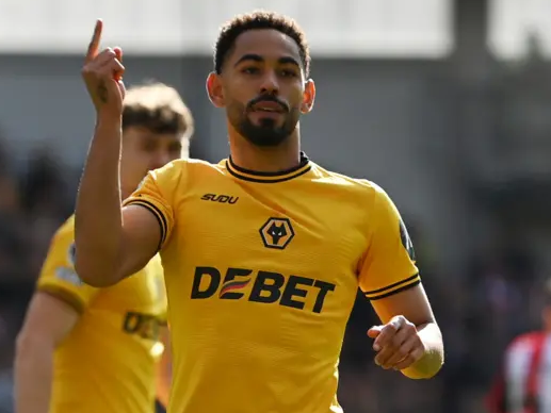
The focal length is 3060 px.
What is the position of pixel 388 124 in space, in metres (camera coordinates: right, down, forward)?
(1.77, -1.29, 47.94)

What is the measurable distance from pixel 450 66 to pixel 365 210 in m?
38.5

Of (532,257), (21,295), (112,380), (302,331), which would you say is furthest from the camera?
(532,257)

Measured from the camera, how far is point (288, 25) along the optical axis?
8.73 meters

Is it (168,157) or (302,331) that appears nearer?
(302,331)

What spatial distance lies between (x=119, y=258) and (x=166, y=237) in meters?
0.49

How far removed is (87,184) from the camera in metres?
7.72

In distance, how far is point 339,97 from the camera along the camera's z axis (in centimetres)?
4797

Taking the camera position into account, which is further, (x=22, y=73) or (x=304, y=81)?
(x=22, y=73)

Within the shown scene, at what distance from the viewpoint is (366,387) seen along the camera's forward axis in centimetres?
3342

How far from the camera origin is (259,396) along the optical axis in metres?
8.24

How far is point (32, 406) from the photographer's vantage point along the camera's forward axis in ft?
34.3

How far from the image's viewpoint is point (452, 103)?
1819 inches

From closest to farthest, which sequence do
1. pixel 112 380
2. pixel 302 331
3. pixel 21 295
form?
1. pixel 302 331
2. pixel 112 380
3. pixel 21 295

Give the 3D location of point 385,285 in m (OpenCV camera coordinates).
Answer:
(0.31, 0.23, 8.78)

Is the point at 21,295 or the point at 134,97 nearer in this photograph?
the point at 134,97

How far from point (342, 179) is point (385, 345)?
116 centimetres

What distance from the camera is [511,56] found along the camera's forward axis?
157 feet

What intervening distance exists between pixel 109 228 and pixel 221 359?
671 mm

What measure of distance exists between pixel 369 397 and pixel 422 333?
24.7 metres

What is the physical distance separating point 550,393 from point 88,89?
974cm

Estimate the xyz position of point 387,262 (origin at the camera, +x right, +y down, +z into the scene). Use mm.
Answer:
(318, 159, 8705)

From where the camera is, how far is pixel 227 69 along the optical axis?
8.65m
